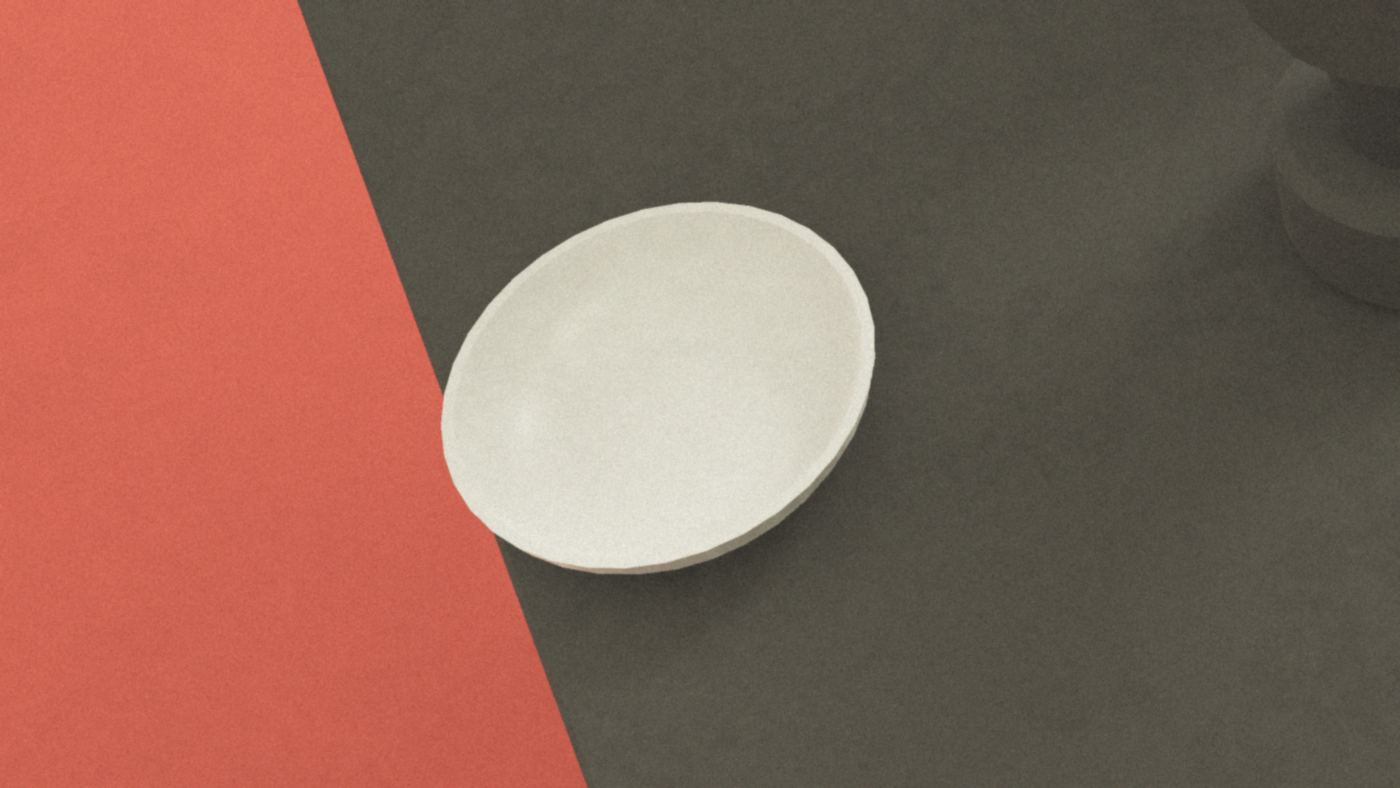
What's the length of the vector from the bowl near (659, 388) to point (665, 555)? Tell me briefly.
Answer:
Estimated: 7.1 centimetres.
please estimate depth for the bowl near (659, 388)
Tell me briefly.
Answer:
Maybe 68.5 centimetres.
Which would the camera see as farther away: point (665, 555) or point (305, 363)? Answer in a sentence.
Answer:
Point (305, 363) lies farther out.
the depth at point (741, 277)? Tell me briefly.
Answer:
Maybe 68.9 centimetres.
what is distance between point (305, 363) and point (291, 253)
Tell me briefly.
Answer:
Around 10.1 centimetres.
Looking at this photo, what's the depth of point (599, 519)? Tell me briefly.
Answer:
Approximately 66.5 centimetres.
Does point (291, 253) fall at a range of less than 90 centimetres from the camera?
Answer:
no
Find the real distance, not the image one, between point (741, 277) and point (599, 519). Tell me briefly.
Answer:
Just about 7.4 centimetres.
